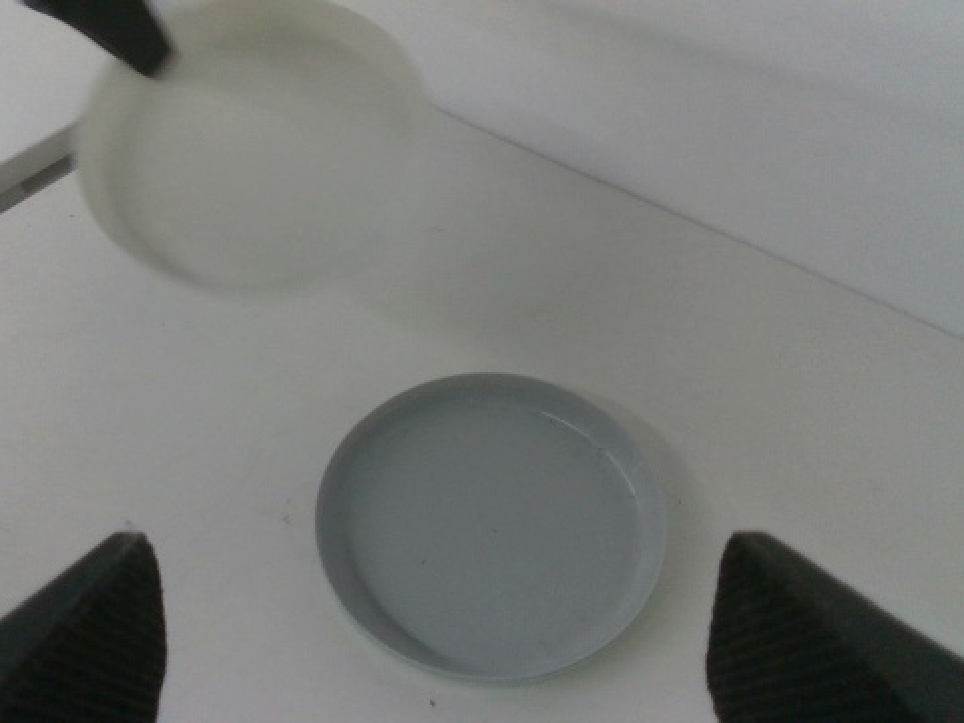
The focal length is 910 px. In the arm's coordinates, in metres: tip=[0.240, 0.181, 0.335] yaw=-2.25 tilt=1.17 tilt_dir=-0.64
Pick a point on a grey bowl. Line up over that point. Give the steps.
Grey bowl: at (491, 527)
Spot straight below the gripper: below the picture
Error right in the picture ≈ 0.024 m
Error up in the picture ≈ 0.231 m
Picture right, in the arm's axes = (cos(yaw), sin(yaw)) = (cos(-2.25), sin(-2.25)) = (-0.628, -0.778)
Picture up, in the arm's axes = (-sin(yaw), cos(yaw)) = (0.778, -0.628)
Move = error right × picture right + error up × picture up = 0.024 × (-0.628, -0.778) + 0.231 × (0.778, -0.628) = (0.165, -0.164) m
New position = tip + move = (0.240, 0.181) + (0.165, -0.164) = (0.405, 0.017) m
Distance to move = √(0.165² + (-0.164)²) = 0.233 m
Lined up to begin with (within 0.02 m)? 0.233 ≥ 0.02, so no
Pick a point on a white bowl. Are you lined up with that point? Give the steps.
White bowl: at (250, 139)
Spot straight below the gripper: below the picture
Error right in the picture ≈ -0.094 m
Error up in the picture ≈ 0.374 m
Picture right, in the arm's axes = (cos(yaw), sin(yaw)) = (cos(-2.25), sin(-2.25)) = (-0.628, -0.778)
Picture up, in the arm's axes = (-sin(yaw), cos(yaw)) = (0.778, -0.628)
Move = error right × picture right + error up × picture up = -0.094 × (-0.628, -0.778) + 0.374 × (0.778, -0.628) = (0.350, -0.162) m
New position = tip + move = (0.240, 0.181) + (0.350, -0.162) = (0.590, 0.019) m
Distance to move = √(0.350² + (-0.162)²) = 0.386 m
Lined up (within 0.02 m)? 0.386 ≥ 0.02, so no
